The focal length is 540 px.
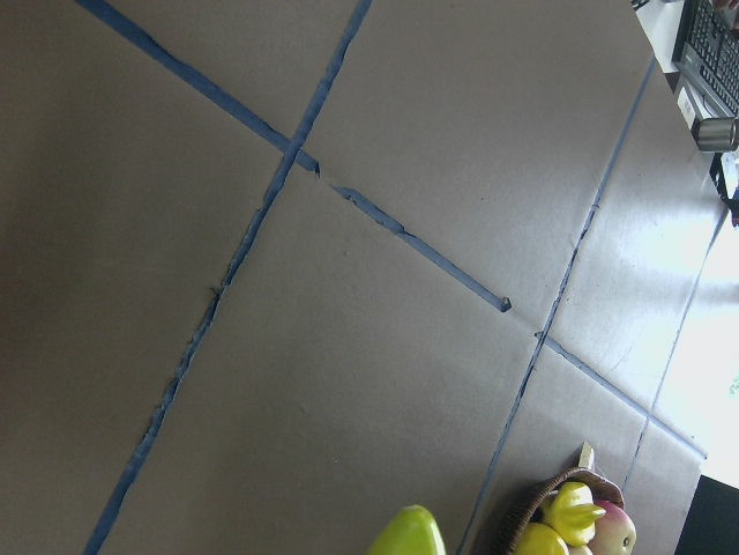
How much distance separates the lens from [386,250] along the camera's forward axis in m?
0.444

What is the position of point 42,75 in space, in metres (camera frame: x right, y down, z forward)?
(-0.166, -0.104, 0.271)

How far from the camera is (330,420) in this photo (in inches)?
17.17

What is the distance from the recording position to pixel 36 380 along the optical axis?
0.960 ft

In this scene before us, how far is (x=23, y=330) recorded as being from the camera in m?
0.285

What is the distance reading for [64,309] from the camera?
0.969 feet

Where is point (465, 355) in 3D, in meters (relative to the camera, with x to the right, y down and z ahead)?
(0.096, 0.075, 0.538)

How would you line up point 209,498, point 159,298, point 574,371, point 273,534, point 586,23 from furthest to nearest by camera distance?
point 574,371 > point 586,23 > point 273,534 > point 209,498 > point 159,298

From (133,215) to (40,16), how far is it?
0.354 feet

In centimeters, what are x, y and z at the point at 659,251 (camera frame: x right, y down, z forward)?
(43.4, -4.3, 80.3)

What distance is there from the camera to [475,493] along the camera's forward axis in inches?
23.21

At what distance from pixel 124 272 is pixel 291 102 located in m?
0.156

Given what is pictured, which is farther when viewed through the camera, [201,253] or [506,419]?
[506,419]

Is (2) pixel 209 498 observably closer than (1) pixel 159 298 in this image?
No

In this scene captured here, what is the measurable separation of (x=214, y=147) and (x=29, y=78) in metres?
0.101

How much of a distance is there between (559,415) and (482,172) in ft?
1.158

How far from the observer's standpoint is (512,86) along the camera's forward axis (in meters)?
0.514

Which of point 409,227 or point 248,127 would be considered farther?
point 409,227

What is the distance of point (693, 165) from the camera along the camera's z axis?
0.835 metres

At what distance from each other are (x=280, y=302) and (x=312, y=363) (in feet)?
0.196

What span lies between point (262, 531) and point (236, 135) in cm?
29.1

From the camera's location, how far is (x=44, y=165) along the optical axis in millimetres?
278

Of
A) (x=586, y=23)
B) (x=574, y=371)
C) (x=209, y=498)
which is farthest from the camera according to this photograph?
(x=574, y=371)
